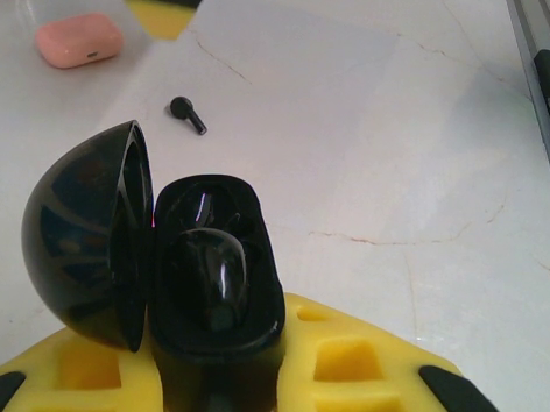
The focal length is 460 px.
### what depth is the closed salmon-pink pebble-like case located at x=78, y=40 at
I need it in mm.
roughly 327 millimeters

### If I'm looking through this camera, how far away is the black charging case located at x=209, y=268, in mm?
roughly 63 millimeters

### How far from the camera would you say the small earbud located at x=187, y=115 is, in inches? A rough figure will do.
roughly 12 inches

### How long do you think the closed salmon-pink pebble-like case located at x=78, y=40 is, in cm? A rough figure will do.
roughly 6 centimeters

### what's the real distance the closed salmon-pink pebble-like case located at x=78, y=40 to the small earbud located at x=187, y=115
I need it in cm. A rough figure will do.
roughly 10 centimeters

